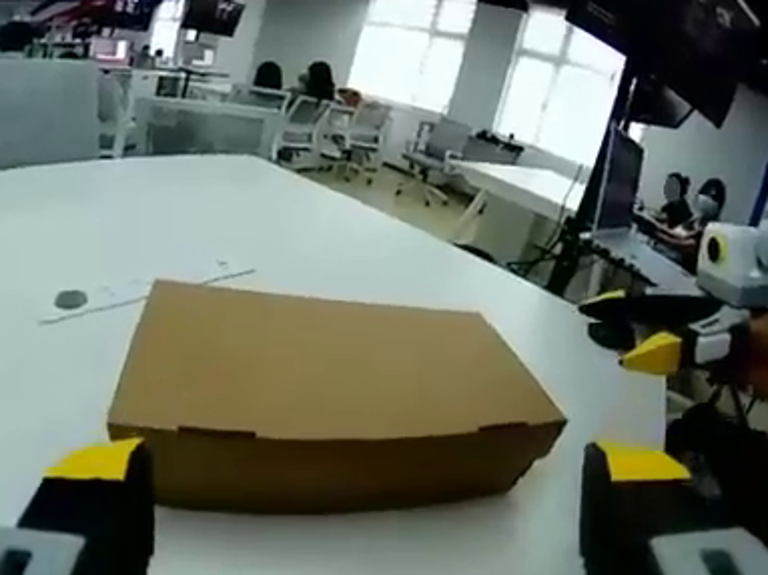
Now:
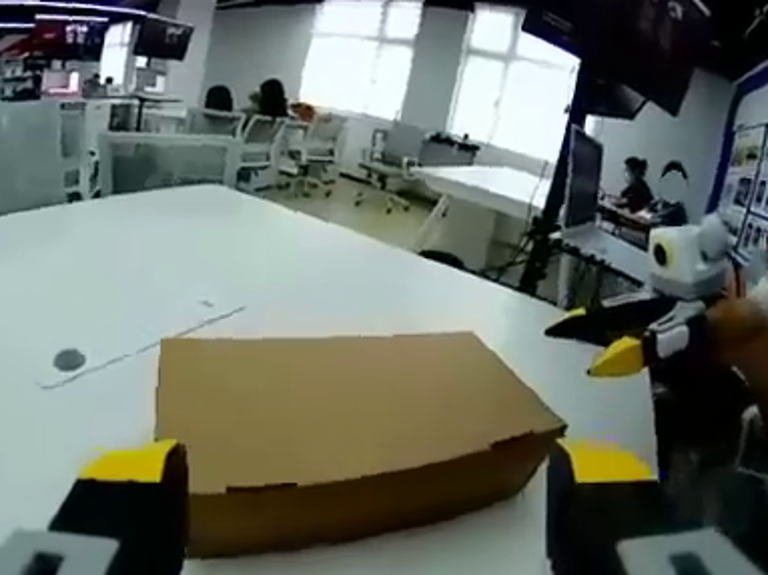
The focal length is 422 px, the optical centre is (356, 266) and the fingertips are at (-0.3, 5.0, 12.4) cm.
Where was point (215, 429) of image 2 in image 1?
[194, 374]
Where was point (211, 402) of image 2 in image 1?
[194, 347]
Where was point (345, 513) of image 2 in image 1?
[335, 483]
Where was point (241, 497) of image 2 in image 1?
[212, 444]
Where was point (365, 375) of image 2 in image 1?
[357, 338]
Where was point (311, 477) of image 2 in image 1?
[280, 431]
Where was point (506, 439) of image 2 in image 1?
[496, 425]
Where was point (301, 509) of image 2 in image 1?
[287, 471]
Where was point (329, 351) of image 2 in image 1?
[324, 310]
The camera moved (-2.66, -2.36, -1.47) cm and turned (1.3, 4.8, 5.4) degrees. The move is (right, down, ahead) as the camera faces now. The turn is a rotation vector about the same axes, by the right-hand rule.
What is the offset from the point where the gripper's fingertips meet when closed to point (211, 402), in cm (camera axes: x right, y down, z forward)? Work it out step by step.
Same point in image 1: (194, 347)
Lens distortion: noticeable, but triangulation still works here
Without the rotation = (194, 347) rotated by (-1.3, -4.8, -5.4) degrees = (160, 377)
Parallax in x = 160 − 211 = -51 px
Pixels from centre = 160 − 356 = -196 px
Depth = (focal length × move right − pixels from centre × move ahead) ÷ parallax = (422 × (-2.66) − (-196) × (-1.47)) ÷ (-51) = (-1122.52 − 288.12) ÷ (-51) = -1410.64 ÷ (-51) = 27.7 cm
Right of the camera ≈ -10.2 cm
Down from the camera ≈ 9.6 cm
From the fingertips = (right, down, depth) − fingertips = (-10.2, 9.6, 27.7) − (-0.3, 5.0, 12.4) = (-9.9, 4.6, 15.3) cm
Is that point where the fingertips would close? no
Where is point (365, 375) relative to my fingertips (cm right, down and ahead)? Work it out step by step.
Same point in image 1: (357, 338)
Lens distortion: small
Without the rotation = (357, 338) rotated by (-1.3, -4.8, -5.4) degrees = (329, 349)
Parallax in x = 329 − 365 = -36 px
Pixels from centre = 329 − 356 = -27 px
Depth = (focal length × move right − pixels from centre × move ahead) ÷ parallax = (422 × (-2.66) − (-27) × (-1.47)) ÷ (-36) = (-1122.52 − 39.69) ÷ (-36) = -1162.21 ÷ (-36) = 32.3 cm
Right of the camera ≈ 0.8 cm
Down from the camera ≈ 8.5 cm
From the fingertips = (right, down, depth) − fingertips = (0.8, 8.5, 32.3) − (-0.3, 5.0, 12.4) = (1.1, 3.5, 19.9) cm
Is that point where the fingertips would close? no
